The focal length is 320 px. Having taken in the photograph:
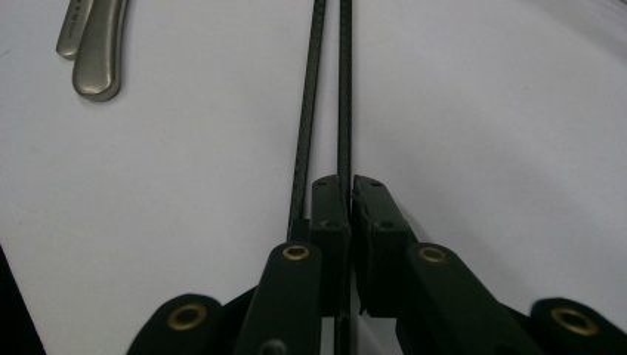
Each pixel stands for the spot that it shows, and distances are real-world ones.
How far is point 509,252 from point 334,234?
0.065m

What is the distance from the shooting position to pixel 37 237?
11.3 centimetres

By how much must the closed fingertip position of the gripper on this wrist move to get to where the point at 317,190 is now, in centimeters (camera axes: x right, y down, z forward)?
(-0.8, -0.3, -2.3)

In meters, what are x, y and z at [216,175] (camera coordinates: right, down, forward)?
(-0.035, -0.001, 0.117)

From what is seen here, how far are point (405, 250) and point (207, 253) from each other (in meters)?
0.067

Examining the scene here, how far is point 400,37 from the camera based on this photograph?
0.449 feet

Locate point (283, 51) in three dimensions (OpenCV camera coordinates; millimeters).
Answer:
(-13, -54, 138)

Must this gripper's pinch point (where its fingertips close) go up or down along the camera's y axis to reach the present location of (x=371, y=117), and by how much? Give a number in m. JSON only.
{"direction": "up", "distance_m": 0.029}

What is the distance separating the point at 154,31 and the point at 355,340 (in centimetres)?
15.2

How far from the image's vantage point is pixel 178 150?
0.403 ft

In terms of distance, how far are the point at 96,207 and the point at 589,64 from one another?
7.67 inches

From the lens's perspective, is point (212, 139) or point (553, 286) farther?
point (212, 139)

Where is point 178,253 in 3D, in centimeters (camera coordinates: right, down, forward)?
(-4.5, 2.6, 10.7)

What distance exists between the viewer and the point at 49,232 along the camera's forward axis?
113 millimetres

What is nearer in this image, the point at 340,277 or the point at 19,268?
the point at 340,277

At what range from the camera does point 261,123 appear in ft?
0.409

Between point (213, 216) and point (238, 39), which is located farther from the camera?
point (238, 39)

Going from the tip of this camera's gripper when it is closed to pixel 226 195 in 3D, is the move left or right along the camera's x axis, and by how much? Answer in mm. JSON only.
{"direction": "left", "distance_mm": 39}

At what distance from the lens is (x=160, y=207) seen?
11.4 centimetres

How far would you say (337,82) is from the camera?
0.428 ft

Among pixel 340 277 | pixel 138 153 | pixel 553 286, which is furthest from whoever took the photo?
pixel 138 153

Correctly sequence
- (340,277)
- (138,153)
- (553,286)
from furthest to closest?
(138,153) → (553,286) → (340,277)

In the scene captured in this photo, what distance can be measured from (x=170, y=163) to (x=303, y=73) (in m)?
0.064

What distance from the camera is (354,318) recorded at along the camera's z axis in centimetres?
8.1

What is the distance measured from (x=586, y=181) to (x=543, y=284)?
4.0 cm

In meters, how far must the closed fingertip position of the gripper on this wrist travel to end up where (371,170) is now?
0.015

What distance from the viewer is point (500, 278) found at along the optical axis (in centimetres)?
9.8
